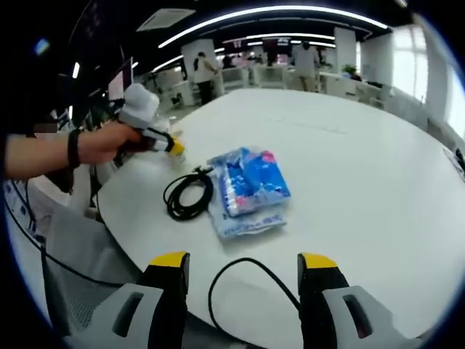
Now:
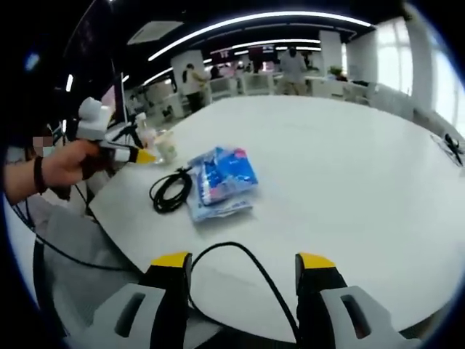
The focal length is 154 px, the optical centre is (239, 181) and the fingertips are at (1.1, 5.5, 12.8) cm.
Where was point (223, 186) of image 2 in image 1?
[254, 198]
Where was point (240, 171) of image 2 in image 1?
[270, 178]
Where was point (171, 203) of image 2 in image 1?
[190, 210]
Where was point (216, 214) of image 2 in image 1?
[247, 230]
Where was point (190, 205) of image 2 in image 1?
[213, 214]
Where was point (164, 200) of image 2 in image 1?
[181, 206]
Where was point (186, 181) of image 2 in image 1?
[206, 184]
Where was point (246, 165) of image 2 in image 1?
[276, 172]
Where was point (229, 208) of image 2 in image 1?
[260, 223]
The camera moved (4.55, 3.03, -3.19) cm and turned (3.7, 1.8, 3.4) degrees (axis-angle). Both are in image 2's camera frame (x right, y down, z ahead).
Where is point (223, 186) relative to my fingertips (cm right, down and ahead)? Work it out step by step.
Match in image 1: (254, 198)
Lens distortion: small
Without the rotation = (254, 198) rotated by (-3.7, -1.8, -3.4) degrees = (251, 207)
Disparity in x = 251 - 223 = 28 px
Pixels from centre = 251 - 239 = 12 px
Depth = (focal length * move right - pixels from centre * move ahead) / disparity = (154 * 4.55 - 12 * (-3.19)) / 28 = (700.7 - (-38.28)) / 28 = 738.98 / 28 = 26.4 cm
Right of the camera = (x - centre x) * depth / focal length = (223 - 239) * 26.4 / 154 = -2.7 cm
Down from the camera = (y - centre y) * depth / focal length = (186 - 181) * 26.4 / 154 = 0.9 cm
Offset = (right, down, depth) - fingertips = (-2.7, 0.9, 26.4) - (1.1, 5.5, 12.8) = (-3.8, -4.6, 13.6) cm
Would closing now pinch that exact spot? no
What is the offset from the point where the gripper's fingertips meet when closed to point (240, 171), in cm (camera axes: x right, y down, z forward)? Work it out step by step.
Match in image 1: (270, 178)
Lens distortion: small
Without the rotation = (270, 178) rotated by (-3.7, -1.8, -3.4) degrees = (265, 186)
Disparity in x = 265 - 240 = 25 px
Pixels from centre = 265 - 239 = 26 px
Depth = (focal length * move right - pixels from centre * move ahead) / disparity = (154 * 4.55 - 26 * (-3.19)) / 25 = (700.7 - (-82.94)) / 25 = 783.64 / 25 = 31.3 cm
Right of the camera = (x - centre x) * depth / focal length = (240 - 239) * 31.3 / 154 = 0.2 cm
Down from the camera = (y - centre y) * depth / focal length = (171 - 181) * 31.3 / 154 = -2.0 cm
Offset = (right, down, depth) - fingertips = (0.2, -2.0, 31.3) - (1.1, 5.5, 12.8) = (-0.9, -7.5, 18.5) cm
Would closing now pinch that exact spot? no
